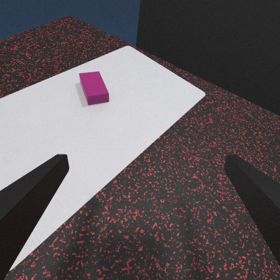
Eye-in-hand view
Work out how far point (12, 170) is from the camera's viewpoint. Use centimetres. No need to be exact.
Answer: around 23 centimetres
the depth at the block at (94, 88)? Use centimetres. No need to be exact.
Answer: around 30 centimetres
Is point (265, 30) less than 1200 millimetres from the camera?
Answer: yep
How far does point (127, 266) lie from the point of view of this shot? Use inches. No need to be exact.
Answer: around 7 inches
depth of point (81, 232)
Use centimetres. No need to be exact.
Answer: around 20 centimetres
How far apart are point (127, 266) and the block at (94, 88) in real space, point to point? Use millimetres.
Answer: around 236 millimetres
